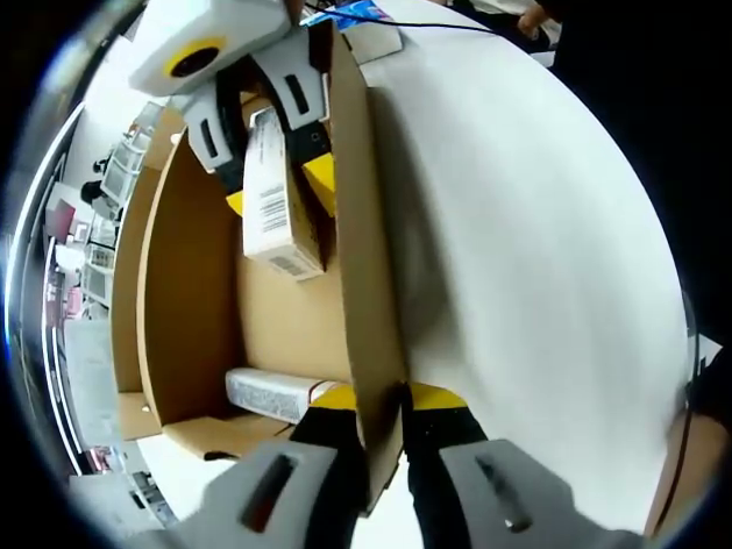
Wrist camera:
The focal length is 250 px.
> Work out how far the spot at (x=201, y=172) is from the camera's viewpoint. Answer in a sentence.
The spot at (x=201, y=172) sits 6.9in from the camera.
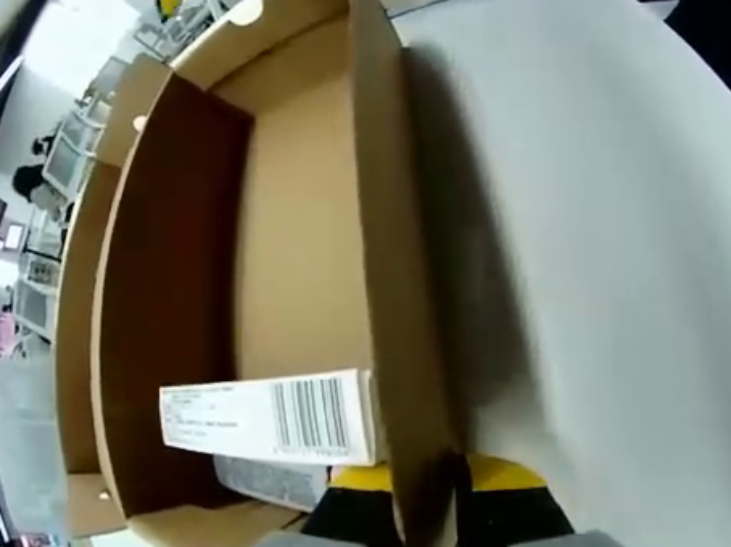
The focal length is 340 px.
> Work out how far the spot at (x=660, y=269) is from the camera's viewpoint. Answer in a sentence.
The spot at (x=660, y=269) sits 4.2in from the camera.
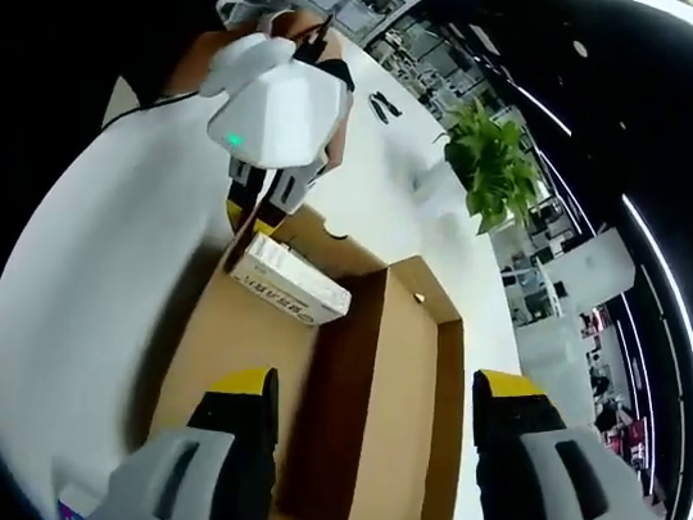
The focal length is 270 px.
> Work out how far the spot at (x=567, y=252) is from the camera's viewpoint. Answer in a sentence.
The spot at (x=567, y=252) sits 152.6in from the camera.
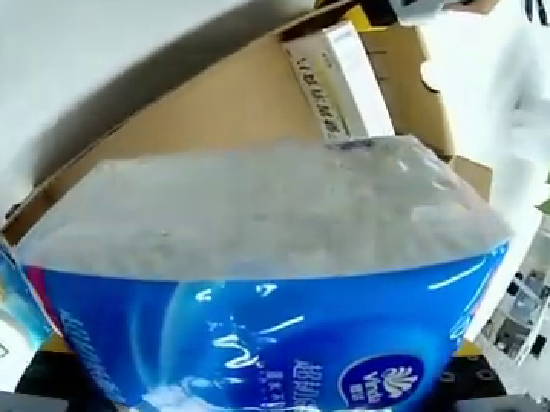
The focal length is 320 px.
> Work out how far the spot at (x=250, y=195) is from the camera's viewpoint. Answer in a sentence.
The spot at (x=250, y=195) sits 2.5in from the camera.
